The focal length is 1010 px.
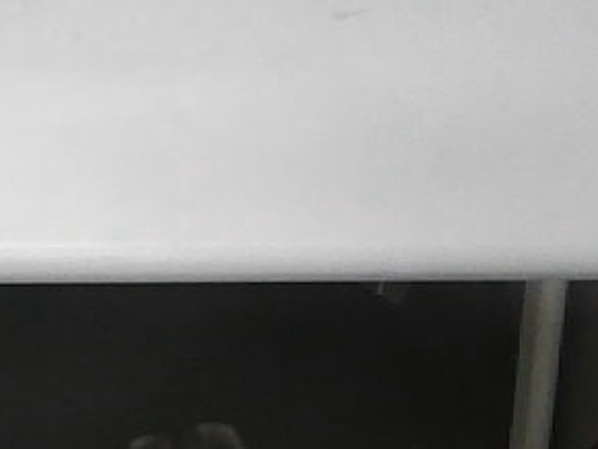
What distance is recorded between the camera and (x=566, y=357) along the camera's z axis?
1.00 metres

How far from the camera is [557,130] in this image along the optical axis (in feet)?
1.49

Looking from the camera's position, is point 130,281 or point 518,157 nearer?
point 130,281

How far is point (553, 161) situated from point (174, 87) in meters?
0.16

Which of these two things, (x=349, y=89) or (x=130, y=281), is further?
(x=349, y=89)

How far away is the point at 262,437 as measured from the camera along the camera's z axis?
1120 mm

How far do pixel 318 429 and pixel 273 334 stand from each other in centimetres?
11.9

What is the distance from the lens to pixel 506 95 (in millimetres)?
459

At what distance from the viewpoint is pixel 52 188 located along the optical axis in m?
0.40

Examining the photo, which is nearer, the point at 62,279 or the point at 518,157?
the point at 62,279

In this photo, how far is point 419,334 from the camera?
47.50 inches

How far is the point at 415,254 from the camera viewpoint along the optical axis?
41.6cm

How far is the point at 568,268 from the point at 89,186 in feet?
0.64

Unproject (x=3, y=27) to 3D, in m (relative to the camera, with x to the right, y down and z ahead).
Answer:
(-0.130, -0.087, 0.436)

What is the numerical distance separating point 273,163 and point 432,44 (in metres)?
0.10

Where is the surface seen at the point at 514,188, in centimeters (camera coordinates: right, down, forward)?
(8.8, -1.5, 43.7)

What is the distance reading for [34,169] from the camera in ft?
1.33

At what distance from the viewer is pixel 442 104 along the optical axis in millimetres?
451

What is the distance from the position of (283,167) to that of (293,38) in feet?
0.22

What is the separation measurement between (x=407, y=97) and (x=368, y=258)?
81 millimetres

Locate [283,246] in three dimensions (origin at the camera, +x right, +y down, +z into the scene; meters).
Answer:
(-0.006, 0.009, 0.407)
